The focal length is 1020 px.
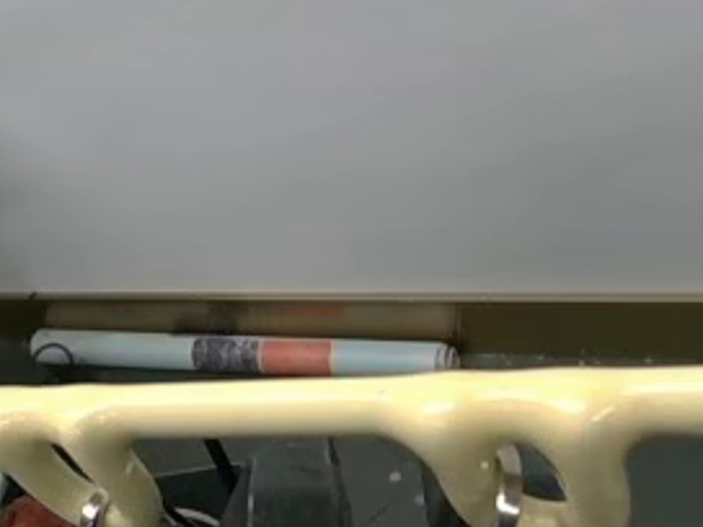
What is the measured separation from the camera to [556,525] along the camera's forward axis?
0.232 feet

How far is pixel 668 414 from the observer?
2.52 inches

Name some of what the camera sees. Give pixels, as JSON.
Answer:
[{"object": "pale yellow bar", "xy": [316, 414]}]

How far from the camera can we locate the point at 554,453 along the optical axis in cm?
6.7

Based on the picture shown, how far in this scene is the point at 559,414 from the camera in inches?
2.62

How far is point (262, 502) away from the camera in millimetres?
77

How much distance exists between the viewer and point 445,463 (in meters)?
0.07

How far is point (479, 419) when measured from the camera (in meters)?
0.07
